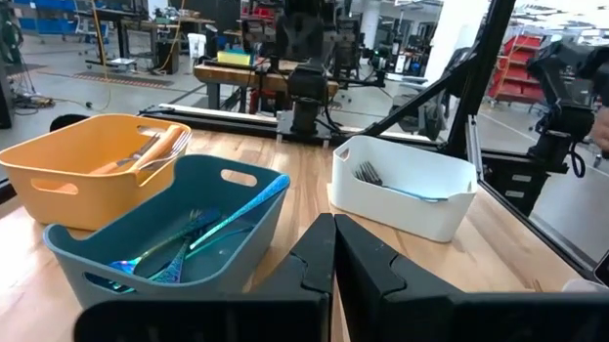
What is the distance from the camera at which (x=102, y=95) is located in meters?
3.651

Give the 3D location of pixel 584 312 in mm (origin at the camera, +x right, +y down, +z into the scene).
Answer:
(32, 16, 35)

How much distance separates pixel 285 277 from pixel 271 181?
319mm

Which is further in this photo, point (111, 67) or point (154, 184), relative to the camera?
point (111, 67)

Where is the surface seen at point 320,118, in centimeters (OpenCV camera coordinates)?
(3.9, -12.9, 78.7)

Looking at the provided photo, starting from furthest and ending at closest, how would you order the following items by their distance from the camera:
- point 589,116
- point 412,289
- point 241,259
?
point 589,116
point 241,259
point 412,289

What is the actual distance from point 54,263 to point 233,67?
5.216 ft

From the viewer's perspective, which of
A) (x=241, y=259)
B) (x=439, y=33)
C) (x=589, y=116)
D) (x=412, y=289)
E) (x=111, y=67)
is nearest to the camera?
(x=412, y=289)

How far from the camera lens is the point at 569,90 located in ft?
2.267

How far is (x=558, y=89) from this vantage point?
0.697m

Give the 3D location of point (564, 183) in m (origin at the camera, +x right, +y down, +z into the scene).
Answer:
(2.471, 0.117, 2.954)

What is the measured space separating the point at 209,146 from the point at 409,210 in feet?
1.387

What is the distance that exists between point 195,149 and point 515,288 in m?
0.557

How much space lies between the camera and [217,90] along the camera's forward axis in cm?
177.6

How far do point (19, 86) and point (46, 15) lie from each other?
7.537 feet

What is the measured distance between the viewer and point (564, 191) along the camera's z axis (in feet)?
9.176

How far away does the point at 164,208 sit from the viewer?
37.0 cm

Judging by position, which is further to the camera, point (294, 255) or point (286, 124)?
point (286, 124)

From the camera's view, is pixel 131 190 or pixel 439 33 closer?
pixel 131 190

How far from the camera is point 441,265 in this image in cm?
37.5

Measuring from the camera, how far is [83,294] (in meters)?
0.237

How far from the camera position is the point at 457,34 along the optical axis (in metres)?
4.298

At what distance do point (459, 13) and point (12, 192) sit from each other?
5.004m
